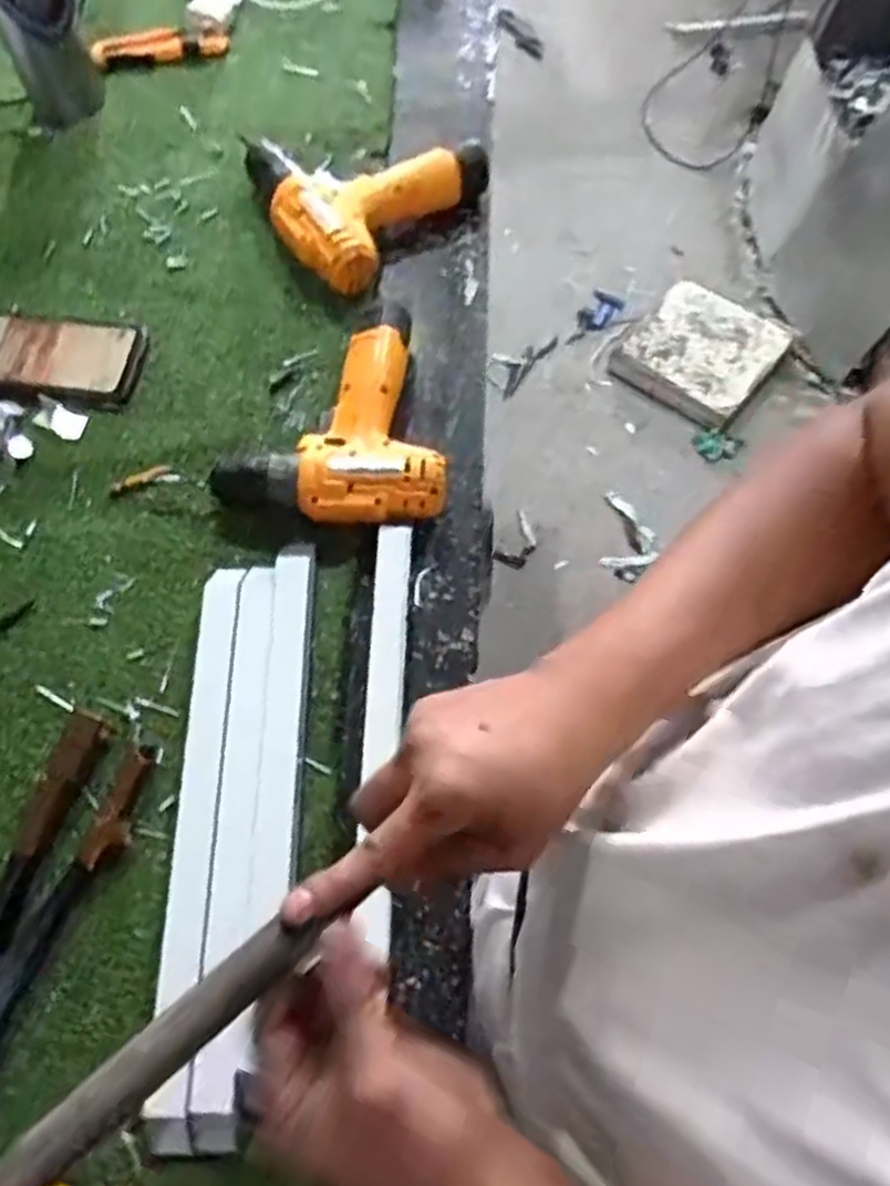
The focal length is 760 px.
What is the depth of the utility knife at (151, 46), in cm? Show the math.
Edges: (89, 52), (230, 42)
Real span parallel to the image plane ≈ 15.2 cm
Apparent span = √((230 − 89)² + (52 − 42)²) = 141 px
Depth = focal length × real span / apparent span = 760 × 15.2 / 141 = 81.9 cm
